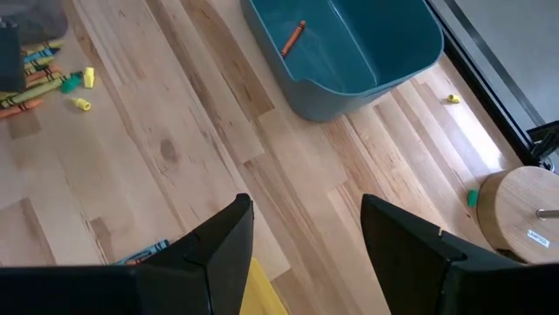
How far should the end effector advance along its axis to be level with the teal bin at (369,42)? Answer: Roughly 37.3 cm
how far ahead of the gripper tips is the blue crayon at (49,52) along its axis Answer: Roughly 28.8 cm
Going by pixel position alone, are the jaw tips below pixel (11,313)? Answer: No
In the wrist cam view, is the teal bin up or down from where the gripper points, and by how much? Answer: 6.9 cm up
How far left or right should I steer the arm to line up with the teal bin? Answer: 12.0 cm to the right
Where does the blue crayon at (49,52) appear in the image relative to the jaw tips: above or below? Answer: Above
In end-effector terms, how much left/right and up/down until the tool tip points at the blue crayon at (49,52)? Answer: 31.3 cm to the left, 5.6 cm up
